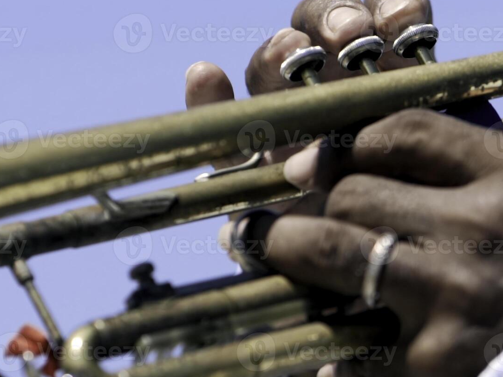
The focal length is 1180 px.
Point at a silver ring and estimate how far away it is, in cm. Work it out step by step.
Position in the image: (377, 268)
Endpoints: (366, 305), (387, 233)
Size in pixels = √((387 - 366)² + (305 - 233)²) = 75 px
Real size ≈ 2.1 cm
Depth = focal length × real size / size in pixels = 1180 × 2.1 / 75 = 33.0 cm
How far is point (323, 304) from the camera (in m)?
0.354
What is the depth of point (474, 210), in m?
0.332
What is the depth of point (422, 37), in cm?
39.6
